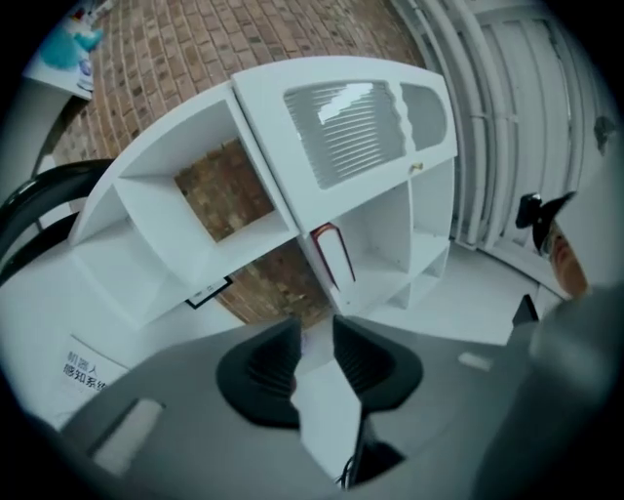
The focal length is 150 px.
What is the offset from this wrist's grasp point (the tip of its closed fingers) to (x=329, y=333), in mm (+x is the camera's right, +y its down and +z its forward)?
(79, 452, 639)

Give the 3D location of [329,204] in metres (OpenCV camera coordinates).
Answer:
(0.029, -0.073, 0.269)

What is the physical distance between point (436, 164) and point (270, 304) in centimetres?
90.5

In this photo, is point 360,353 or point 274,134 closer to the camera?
point 360,353

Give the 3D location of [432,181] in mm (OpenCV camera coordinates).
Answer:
(528, -277, 520)

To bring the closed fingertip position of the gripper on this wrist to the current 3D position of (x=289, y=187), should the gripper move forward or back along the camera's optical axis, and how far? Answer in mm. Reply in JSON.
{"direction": "forward", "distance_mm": 120}

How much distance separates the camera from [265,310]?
731mm

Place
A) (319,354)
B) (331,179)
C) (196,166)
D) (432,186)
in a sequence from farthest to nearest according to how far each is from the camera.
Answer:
(319,354) > (432,186) > (196,166) > (331,179)

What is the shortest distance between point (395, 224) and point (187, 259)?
24.21 inches

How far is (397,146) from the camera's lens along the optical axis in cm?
27.8

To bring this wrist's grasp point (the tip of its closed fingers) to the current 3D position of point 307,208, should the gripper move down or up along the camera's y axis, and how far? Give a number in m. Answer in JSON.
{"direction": "up", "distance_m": 0.116}

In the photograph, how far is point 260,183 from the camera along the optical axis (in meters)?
0.490

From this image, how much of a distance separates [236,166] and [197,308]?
1.843 ft

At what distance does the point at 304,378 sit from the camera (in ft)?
1.951

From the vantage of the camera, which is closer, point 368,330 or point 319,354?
point 368,330

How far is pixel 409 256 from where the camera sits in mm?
486

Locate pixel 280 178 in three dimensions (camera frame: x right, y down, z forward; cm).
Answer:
(-5.3, -10.4, 22.0)

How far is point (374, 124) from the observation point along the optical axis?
24.2cm

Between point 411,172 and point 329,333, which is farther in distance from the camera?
point 329,333

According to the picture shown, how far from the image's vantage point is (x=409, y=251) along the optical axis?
480mm

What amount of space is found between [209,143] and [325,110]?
294mm

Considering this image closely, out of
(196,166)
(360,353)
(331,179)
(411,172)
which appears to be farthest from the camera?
(196,166)

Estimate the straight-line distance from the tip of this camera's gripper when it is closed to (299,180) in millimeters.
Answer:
202

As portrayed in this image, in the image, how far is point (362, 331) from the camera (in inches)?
2.68

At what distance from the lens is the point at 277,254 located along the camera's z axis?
627 mm

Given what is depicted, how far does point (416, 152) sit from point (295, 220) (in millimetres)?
354

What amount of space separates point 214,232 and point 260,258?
0.702ft
